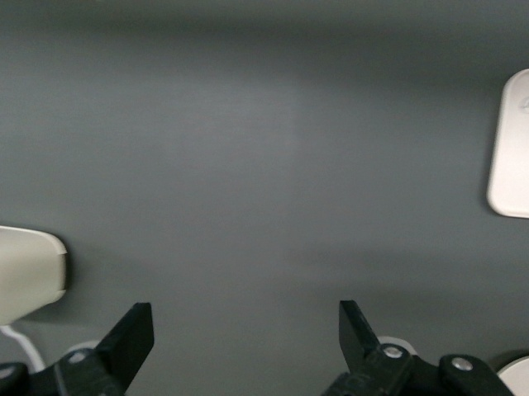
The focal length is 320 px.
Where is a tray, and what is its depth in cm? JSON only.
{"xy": [511, 149], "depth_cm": 48.6}
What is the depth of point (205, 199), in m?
0.556
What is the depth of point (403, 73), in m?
0.498
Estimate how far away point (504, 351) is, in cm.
51.8
